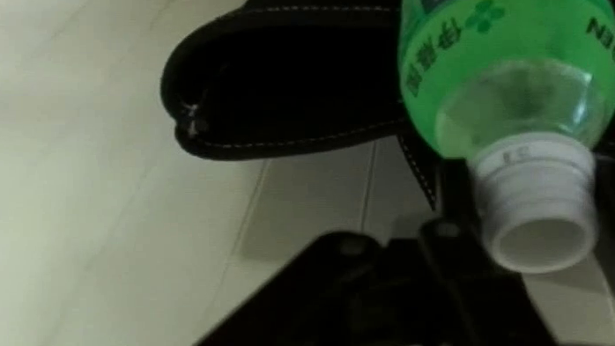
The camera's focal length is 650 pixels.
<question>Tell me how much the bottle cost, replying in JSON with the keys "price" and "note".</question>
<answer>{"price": null, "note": "The price can't be told from the photo."}</answer>
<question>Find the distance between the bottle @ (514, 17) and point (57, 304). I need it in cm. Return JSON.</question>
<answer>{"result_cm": 36.3}</answer>
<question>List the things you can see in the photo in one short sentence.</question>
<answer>There is a plastic bottle with a green label, a black stitched item with an opening, dark gripper fingers and a pale surface with thin lines.</answer>
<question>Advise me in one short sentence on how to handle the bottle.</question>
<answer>Hold it gently but firmly so that the plastic isn't crushed and it doesn't slip.</answer>
